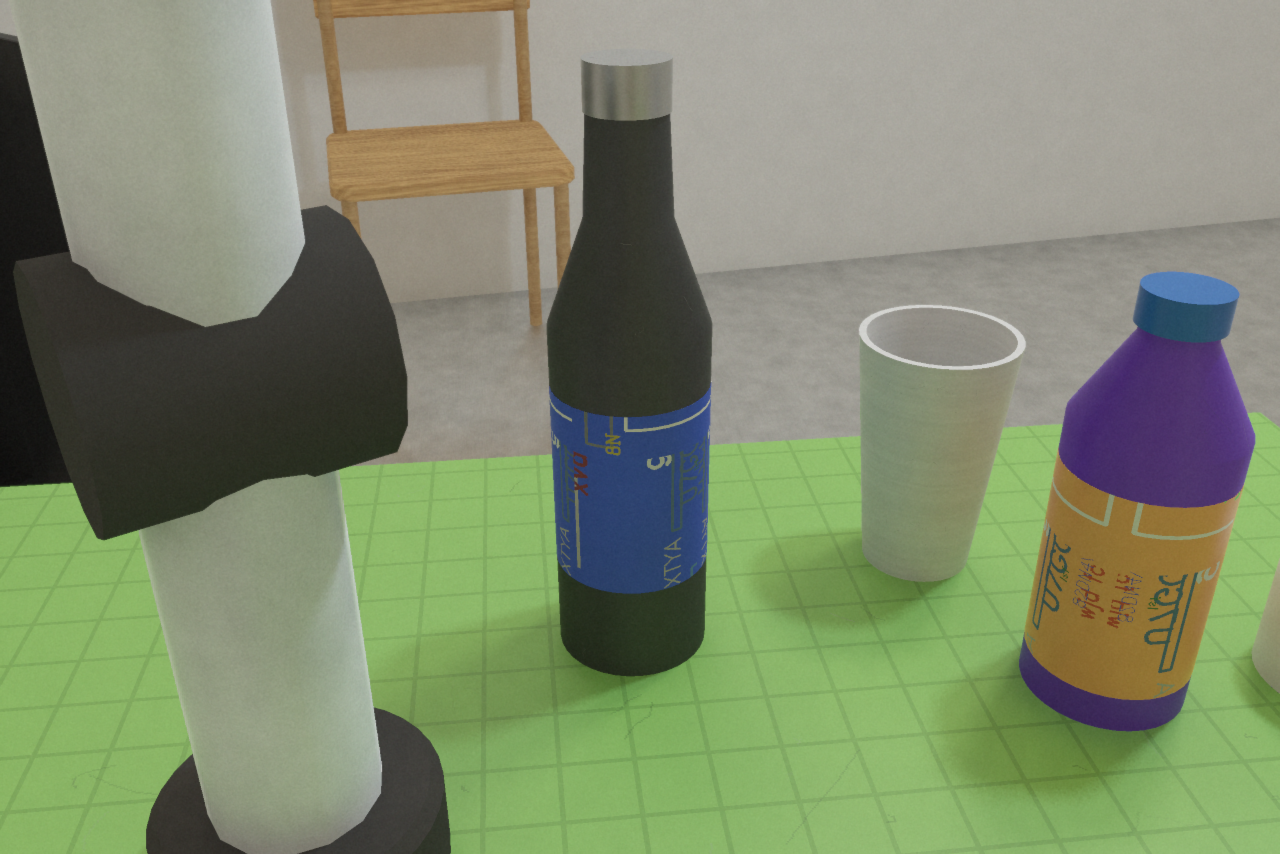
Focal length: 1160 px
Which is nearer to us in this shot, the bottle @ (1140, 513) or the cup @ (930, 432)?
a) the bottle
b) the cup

a)

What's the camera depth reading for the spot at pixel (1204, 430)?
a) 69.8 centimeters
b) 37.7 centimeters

b)

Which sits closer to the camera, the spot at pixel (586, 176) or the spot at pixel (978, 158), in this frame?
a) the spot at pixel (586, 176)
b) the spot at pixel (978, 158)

a)

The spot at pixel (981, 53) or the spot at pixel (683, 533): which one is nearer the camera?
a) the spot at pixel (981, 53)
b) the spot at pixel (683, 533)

b)

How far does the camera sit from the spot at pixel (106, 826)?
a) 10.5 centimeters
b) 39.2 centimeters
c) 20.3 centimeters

b)

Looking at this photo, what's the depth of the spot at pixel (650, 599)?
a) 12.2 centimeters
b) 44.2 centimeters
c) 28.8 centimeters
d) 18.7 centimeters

b)

